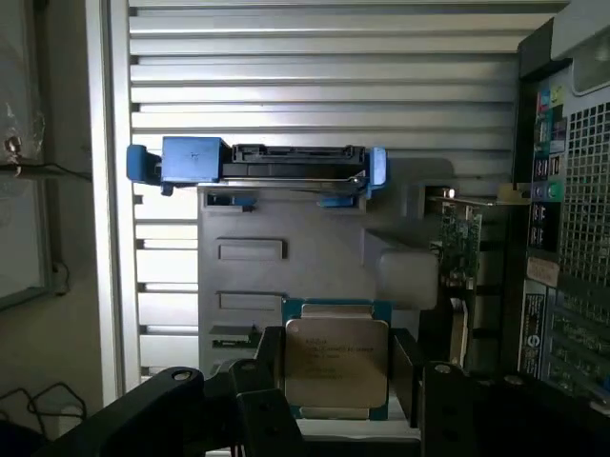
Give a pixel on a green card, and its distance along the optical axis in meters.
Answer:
(457,244), 0.264 meters

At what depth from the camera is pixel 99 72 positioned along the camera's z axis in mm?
321

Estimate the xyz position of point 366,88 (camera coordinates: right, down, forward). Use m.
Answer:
(0.053, -0.123, 0.317)

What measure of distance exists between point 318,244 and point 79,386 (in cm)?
127.1

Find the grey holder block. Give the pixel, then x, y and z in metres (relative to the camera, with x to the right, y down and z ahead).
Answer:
(315, 257), at (0.009, 0.021, 0.322)

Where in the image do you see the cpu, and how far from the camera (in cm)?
(335, 362), 13.4 cm

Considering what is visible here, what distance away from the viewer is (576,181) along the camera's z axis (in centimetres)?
25.0

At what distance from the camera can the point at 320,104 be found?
320 mm

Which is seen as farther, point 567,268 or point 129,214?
point 129,214

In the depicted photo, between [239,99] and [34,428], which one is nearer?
[239,99]

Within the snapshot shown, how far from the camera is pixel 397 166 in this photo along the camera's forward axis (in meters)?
0.316

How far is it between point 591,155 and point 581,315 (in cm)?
10.8

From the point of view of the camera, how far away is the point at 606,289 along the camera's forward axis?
221 millimetres

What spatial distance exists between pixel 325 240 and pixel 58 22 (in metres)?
1.248

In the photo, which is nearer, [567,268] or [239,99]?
[567,268]

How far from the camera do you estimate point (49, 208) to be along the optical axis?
3.744ft

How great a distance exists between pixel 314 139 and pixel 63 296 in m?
1.198

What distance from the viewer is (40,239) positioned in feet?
3.541

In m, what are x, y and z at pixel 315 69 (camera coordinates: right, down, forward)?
(0.009, -0.139, 0.317)

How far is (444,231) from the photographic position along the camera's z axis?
0.934 feet
